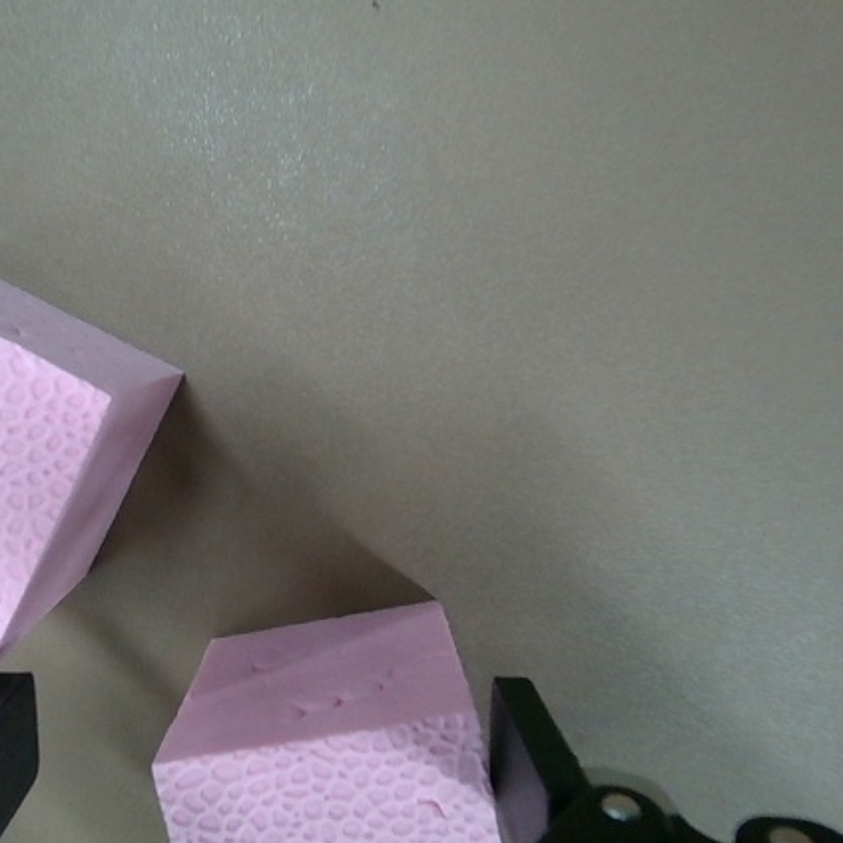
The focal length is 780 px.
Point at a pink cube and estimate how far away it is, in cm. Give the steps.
Position in the image: (319, 770)
Endpoints: (159, 797), (481, 742)
Span in the image = sqrt((481 - 159)^2 + (797 - 742)^2) = 327 px
True span ≈ 5.9 cm
Depth = focal length * true span / span in the image = 780 * 5.9 / 327 = 14.1 cm
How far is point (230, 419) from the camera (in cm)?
19.4
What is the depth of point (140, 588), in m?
0.200
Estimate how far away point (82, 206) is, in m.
0.189
